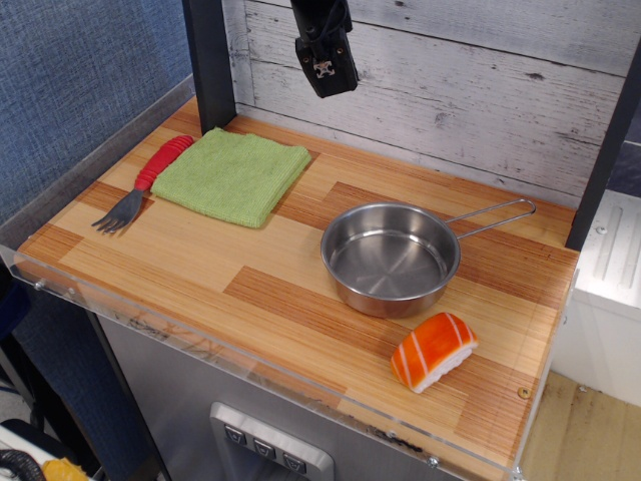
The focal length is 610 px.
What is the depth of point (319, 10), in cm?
34.5
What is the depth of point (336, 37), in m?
0.351
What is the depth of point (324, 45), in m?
0.352
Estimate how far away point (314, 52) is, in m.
0.348
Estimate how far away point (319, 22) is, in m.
0.339
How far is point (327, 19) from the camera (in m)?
0.340
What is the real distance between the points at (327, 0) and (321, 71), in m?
0.039
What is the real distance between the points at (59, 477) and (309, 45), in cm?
25.5
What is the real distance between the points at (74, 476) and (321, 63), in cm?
24.7
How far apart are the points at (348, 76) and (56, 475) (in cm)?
27.2
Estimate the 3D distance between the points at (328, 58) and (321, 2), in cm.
3.2
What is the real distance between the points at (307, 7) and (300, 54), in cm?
2.6
